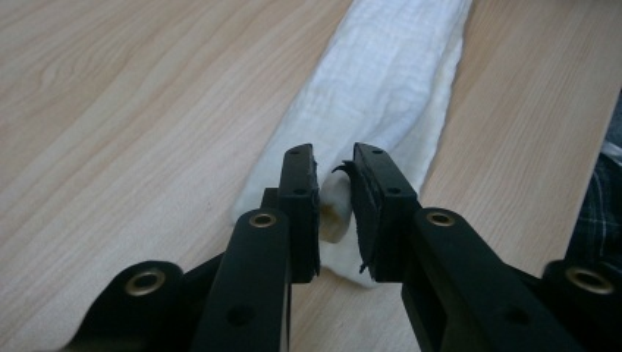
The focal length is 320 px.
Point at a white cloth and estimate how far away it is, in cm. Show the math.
Position in the image: (371, 99)
Edge pixels: (303, 87), (435, 152)
Apparent size = √((435 - 303)² + (152 - 87)²) = 147 px
Actual size ≈ 8.2 cm
Distance from the camera = focal length × actual size / apparent size = 320 × 8.2 / 147 = 17.9 cm
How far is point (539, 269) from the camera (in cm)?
15.4
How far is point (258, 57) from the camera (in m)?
0.20
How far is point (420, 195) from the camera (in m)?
0.17
